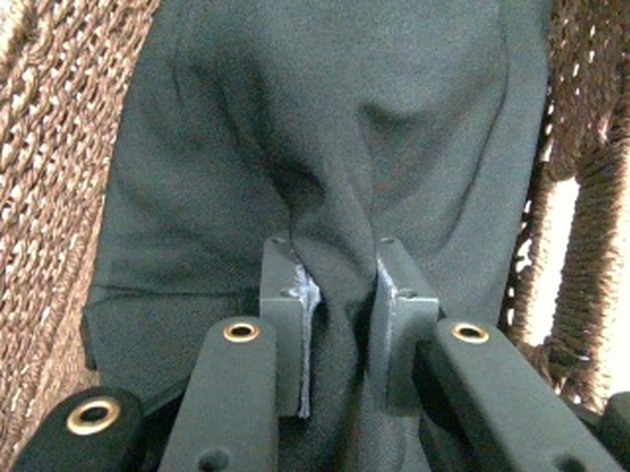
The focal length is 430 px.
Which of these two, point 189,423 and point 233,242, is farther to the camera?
point 233,242

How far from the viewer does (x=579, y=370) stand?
0.493ft

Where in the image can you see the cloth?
(337, 148)

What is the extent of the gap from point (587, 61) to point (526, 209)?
0.071 m

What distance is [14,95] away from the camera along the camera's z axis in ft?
0.609

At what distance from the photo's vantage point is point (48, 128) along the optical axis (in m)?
0.211

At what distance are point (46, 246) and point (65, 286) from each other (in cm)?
3.7

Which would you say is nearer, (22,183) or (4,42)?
(4,42)

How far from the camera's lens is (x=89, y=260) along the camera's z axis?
278 millimetres

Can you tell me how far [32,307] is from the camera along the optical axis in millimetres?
238

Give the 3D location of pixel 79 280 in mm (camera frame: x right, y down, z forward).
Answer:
(-154, 29, 269)

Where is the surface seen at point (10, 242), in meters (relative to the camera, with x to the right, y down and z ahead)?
(-0.155, 0.004, 0.206)

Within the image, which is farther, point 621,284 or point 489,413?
point 621,284

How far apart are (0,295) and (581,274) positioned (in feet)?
0.864

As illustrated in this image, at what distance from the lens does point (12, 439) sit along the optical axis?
0.806 ft

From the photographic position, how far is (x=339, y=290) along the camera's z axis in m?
0.086

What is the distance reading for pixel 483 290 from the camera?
0.140m

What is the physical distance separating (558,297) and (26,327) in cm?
27.3
